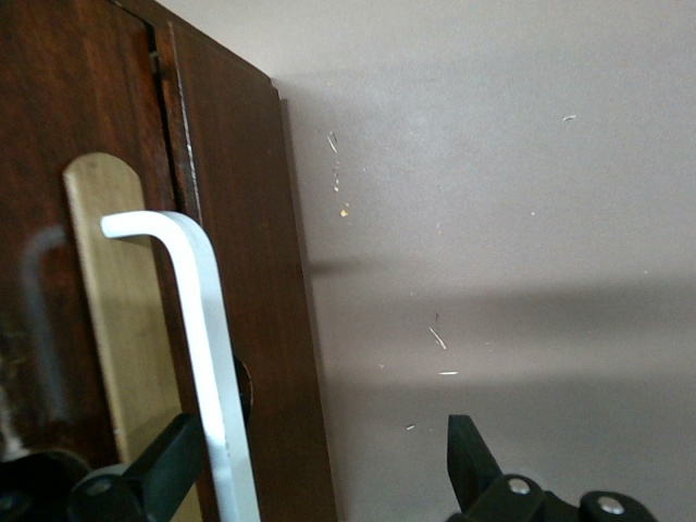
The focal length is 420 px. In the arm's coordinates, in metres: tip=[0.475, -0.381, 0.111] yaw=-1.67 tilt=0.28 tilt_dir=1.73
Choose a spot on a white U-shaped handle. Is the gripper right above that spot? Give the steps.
White U-shaped handle: pixel (189, 247)
Where the gripper would land: (384, 331)
Error right in the picture ≈ -0.029 m
Error up in the picture ≈ 0.073 m
Picture right, in the arm's axes = (cos(yaw), sin(yaw)) = (cos(-1.67), sin(-1.67)) = (-0.099, -0.995)
Picture up, in the arm's axes = (-sin(yaw), cos(yaw)) = (0.995, -0.099)
Move = error right · picture right + error up · picture up = -0.029 · (-0.099, -0.995) + 0.073 · (0.995, -0.099) = (0.076, 0.022) m
Target = tip + move = (0.475, -0.381) + (0.076, 0.022) = (0.551, -0.359) m
Length of the move = √(0.076² + 0.022²) = 0.079 m
Lined up (within 0.02 m)? 0.079 ≥ 0.02, so no
